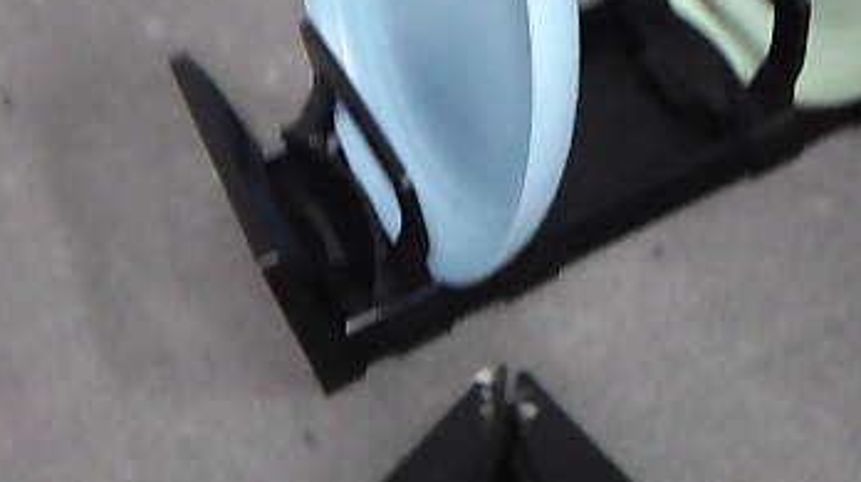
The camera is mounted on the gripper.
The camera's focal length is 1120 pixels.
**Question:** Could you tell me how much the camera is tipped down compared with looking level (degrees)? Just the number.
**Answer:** 51

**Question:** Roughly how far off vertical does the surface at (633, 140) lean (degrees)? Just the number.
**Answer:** 85

